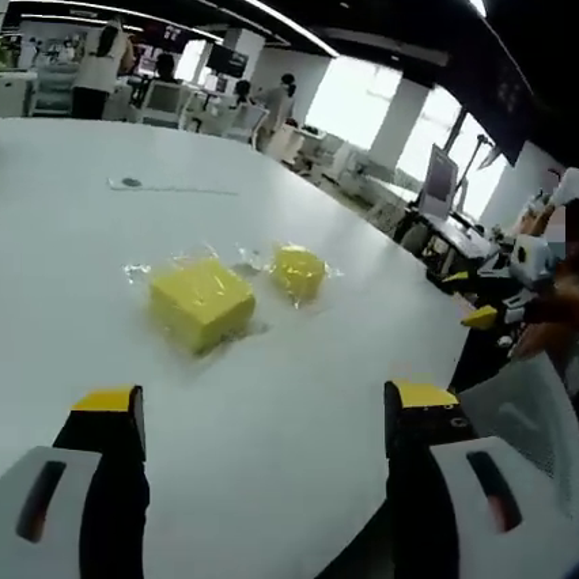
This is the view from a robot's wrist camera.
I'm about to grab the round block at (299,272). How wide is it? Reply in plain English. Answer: 7.4 centimeters wide.
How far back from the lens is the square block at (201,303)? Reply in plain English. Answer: Close to 25.4 centimeters.
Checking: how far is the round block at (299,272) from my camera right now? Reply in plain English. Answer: Somewhere near 38.1 centimeters.
